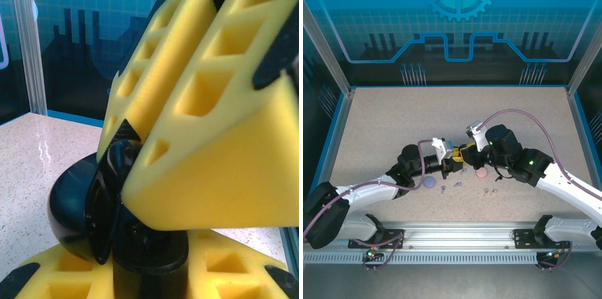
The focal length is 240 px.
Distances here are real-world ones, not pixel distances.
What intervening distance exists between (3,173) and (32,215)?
0.148m

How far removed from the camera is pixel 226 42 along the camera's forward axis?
5.0 centimetres

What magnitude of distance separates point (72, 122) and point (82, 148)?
163mm

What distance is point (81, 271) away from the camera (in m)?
0.064

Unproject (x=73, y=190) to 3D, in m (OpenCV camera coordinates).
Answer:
(-0.020, 0.011, 0.062)

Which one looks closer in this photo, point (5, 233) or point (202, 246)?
point (202, 246)

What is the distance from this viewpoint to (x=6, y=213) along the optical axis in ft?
1.276

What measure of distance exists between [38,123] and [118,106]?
27.53 inches

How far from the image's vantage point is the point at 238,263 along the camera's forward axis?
0.065 meters

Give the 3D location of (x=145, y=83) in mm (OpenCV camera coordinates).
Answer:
(-1, -18, 66)

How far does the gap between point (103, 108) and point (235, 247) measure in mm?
725

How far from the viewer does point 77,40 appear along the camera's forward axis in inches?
26.80

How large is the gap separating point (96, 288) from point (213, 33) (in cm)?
6.0

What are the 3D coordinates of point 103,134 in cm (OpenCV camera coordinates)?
(-1.4, -0.5, 7.5)

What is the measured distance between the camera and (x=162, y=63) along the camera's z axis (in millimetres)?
67

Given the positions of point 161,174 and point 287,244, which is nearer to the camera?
point 161,174

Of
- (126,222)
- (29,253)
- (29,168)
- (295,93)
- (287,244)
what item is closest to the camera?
(295,93)

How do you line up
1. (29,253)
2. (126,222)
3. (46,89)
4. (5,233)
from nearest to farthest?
(126,222)
(29,253)
(5,233)
(46,89)

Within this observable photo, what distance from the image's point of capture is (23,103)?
0.763 metres

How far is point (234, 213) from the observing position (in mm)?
49

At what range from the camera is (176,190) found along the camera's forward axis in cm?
4.7

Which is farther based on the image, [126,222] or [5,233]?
[5,233]

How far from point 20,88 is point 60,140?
10.34 inches
